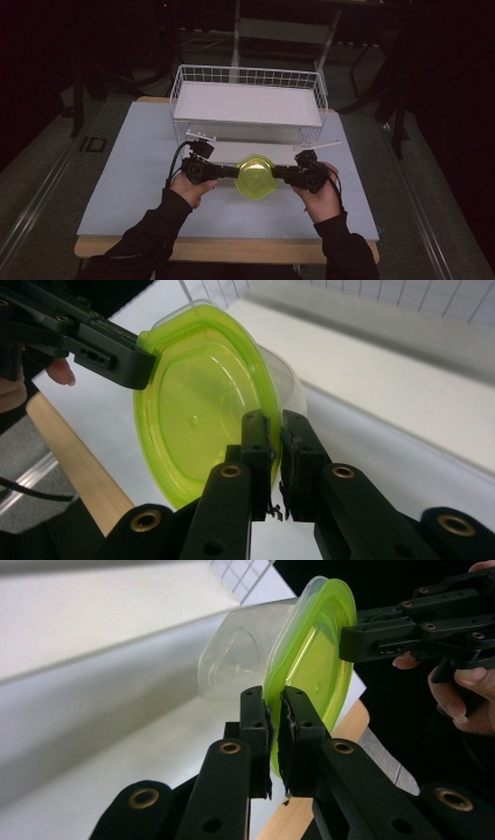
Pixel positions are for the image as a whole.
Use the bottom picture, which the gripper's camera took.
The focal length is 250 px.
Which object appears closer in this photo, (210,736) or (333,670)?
(333,670)

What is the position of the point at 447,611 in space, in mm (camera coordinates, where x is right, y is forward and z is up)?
(133, 167, 59)

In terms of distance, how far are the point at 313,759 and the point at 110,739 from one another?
0.192 meters

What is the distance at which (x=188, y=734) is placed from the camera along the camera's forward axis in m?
0.253

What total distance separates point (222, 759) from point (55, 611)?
0.787 ft

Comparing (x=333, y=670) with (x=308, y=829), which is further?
(x=308, y=829)

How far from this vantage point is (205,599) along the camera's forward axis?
1.081 feet

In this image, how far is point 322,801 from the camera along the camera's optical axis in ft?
0.245

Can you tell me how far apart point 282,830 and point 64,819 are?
0.681 ft

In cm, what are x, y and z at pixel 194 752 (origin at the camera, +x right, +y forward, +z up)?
(-5.2, 24.8, -5.2)

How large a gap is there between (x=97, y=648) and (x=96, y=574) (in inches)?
3.42

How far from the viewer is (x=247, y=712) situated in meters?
0.088

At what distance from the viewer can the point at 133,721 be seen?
0.750 ft

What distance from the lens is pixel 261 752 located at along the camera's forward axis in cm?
7.9

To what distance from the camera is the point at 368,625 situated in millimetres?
154

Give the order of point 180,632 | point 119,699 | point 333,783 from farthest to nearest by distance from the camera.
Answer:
point 180,632 > point 119,699 > point 333,783

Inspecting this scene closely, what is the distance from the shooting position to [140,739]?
226 mm
